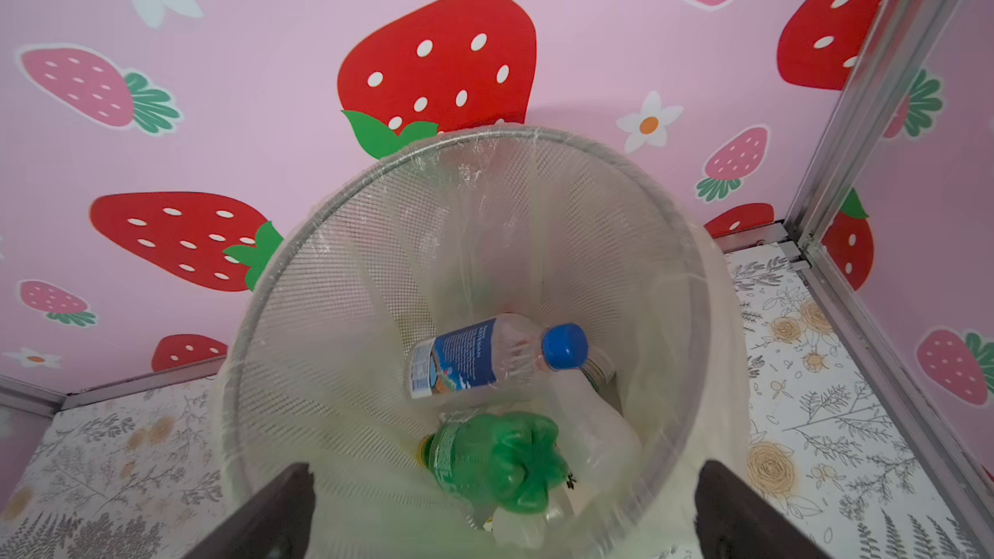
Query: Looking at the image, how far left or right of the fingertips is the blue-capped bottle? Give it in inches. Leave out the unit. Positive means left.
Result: 0.4
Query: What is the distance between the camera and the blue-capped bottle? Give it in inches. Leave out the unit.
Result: 11.3
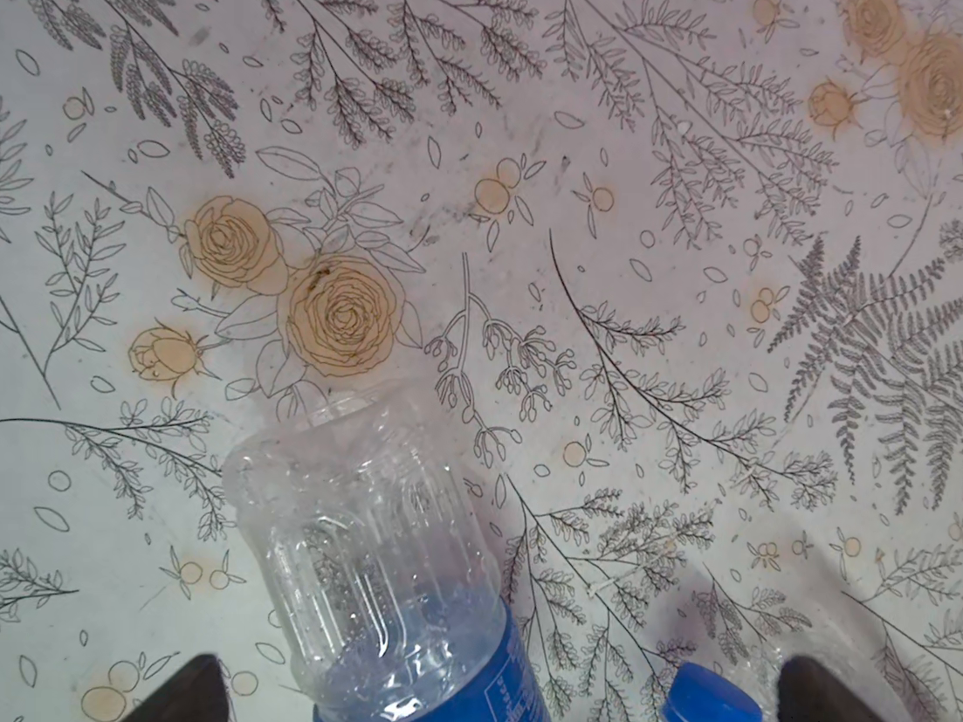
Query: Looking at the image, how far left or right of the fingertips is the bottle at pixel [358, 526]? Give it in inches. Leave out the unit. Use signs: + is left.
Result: 2.1
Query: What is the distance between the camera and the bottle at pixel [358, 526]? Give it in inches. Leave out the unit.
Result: 8.0
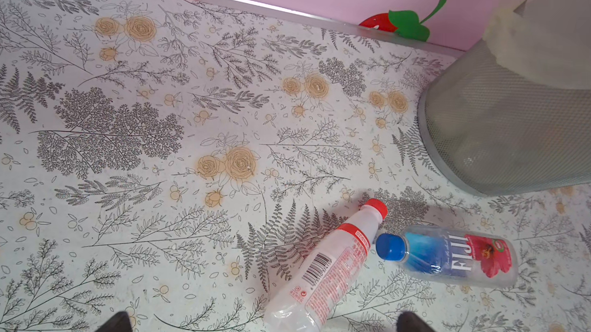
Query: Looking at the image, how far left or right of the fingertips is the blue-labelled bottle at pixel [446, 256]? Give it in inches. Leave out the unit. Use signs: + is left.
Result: -8.1
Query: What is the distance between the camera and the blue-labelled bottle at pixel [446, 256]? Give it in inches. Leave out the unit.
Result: 12.4
